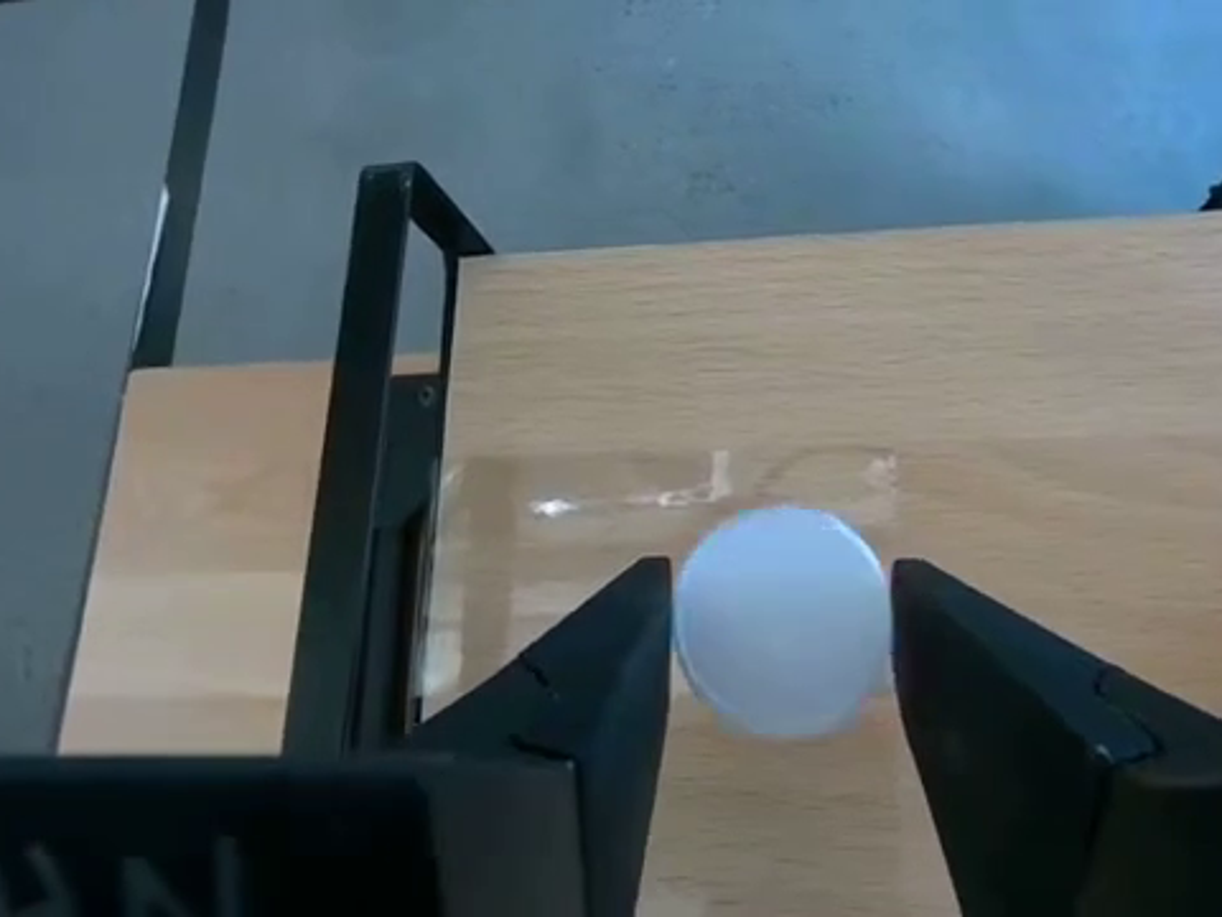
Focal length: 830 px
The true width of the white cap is 2.6 centimetres.
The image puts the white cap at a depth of 9.8 centimetres.
